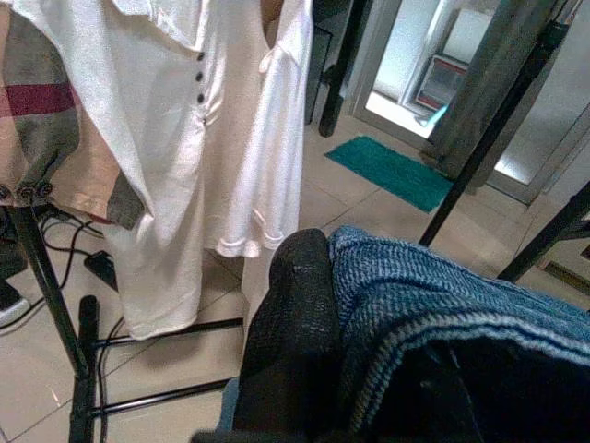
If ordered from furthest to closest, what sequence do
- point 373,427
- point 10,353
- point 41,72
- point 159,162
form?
point 10,353
point 159,162
point 41,72
point 373,427

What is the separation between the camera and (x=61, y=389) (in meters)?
0.700

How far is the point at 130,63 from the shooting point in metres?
0.290

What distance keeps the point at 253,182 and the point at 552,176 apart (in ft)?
4.816

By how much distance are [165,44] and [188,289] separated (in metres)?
0.334

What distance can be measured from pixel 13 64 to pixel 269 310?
0.257 metres

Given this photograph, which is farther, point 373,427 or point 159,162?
point 159,162

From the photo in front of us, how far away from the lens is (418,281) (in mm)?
65

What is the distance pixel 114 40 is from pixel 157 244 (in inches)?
8.26

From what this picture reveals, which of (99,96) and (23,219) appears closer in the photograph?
(99,96)

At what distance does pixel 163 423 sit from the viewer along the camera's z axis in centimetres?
70.2

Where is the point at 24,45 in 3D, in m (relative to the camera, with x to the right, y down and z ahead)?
(-0.167, -0.108, 0.227)

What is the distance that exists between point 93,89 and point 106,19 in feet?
0.160

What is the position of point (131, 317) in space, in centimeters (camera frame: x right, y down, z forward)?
(-22.9, 13.3, 51.3)

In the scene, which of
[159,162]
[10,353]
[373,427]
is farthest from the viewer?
[10,353]

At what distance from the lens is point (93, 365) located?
28.22 inches

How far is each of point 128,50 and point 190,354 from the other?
67.9 cm

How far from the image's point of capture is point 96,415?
2.181ft

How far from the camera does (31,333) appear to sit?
0.766 m

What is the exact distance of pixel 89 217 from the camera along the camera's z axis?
12.11 inches

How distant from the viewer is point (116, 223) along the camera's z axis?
333mm

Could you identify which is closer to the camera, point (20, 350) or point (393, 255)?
point (393, 255)

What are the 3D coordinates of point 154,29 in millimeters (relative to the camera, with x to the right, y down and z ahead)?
(-114, -153, 294)
